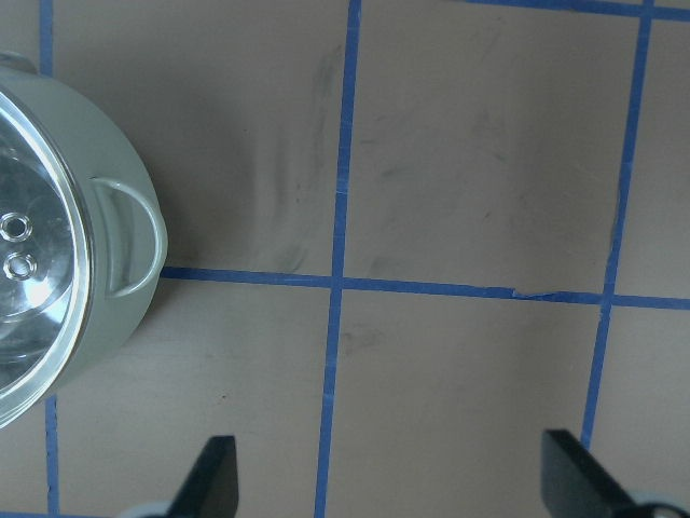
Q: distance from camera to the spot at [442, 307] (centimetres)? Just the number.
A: 43.1
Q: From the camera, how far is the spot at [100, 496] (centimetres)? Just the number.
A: 45.0
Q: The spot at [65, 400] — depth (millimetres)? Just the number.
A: 435
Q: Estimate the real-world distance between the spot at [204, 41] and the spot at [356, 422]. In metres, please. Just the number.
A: 0.344
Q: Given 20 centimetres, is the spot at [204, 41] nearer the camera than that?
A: No.
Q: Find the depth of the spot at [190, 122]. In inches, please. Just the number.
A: 15.8
